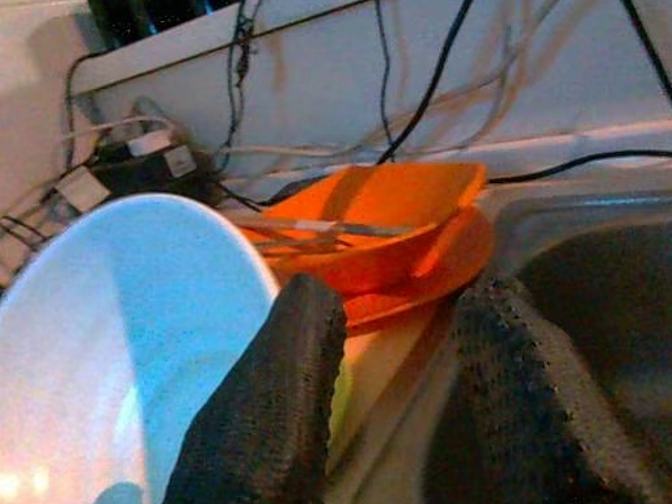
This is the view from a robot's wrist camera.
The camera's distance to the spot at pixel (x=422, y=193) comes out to 446 mm.
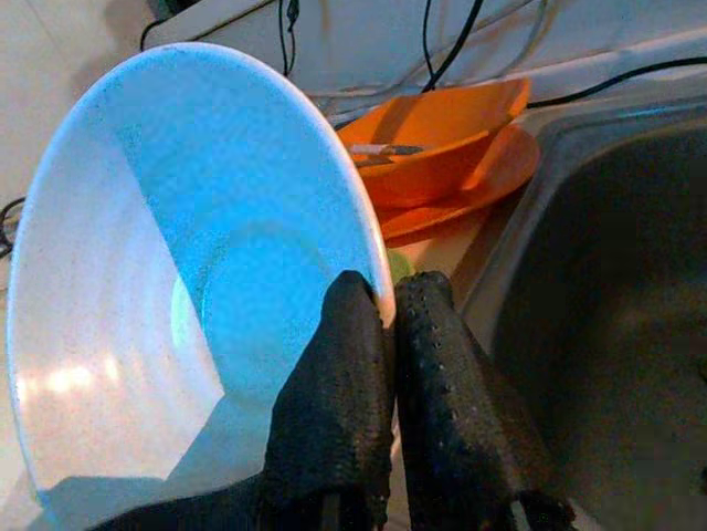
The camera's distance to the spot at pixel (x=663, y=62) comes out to 396 mm.
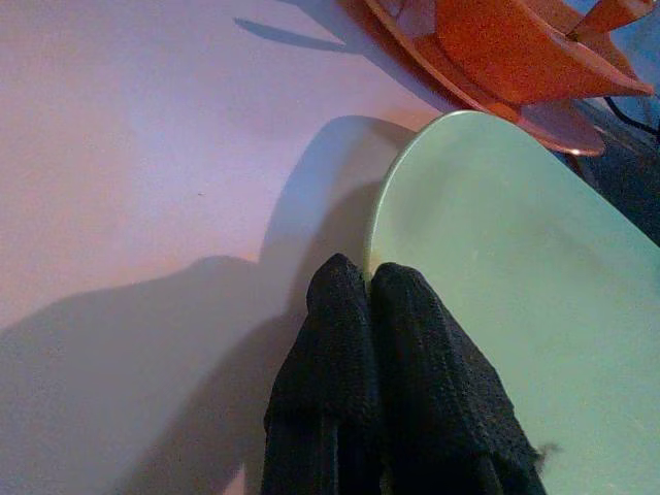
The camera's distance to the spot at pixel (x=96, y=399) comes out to 78 mm.
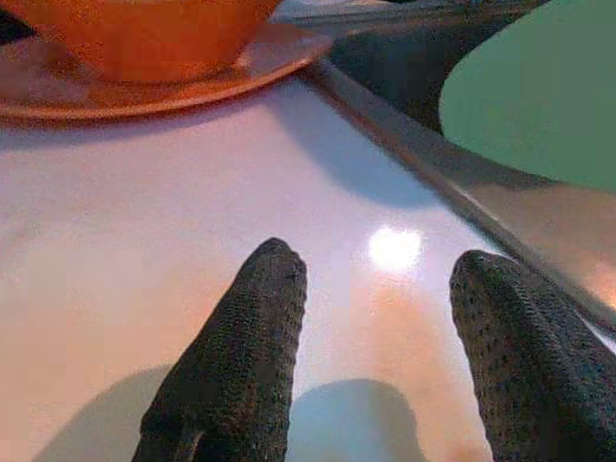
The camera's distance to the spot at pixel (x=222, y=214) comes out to 175 mm.
